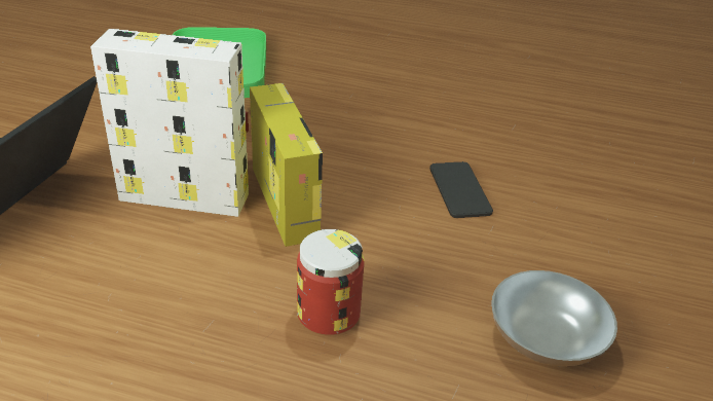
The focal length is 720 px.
The phone near (x=460, y=189) — depth, in inches? 46.7 inches.
I want to know how far the box near (x=175, y=119) is from the jar near (x=330, y=281). In inches, please. 13.7 inches.
Quick one: depth of the box near (x=175, y=119), in inches? 40.2 inches.
The phone near (x=460, y=189) is how far from point (x=227, y=0), in inches? 36.4 inches.
Tell me which of point (x=227, y=0) and the jar near (x=330, y=281) sits nearer to the lens. The jar near (x=330, y=281).
Need the farther of point (x=51, y=173) and point (x=159, y=104) from the camera. Point (x=51, y=173).
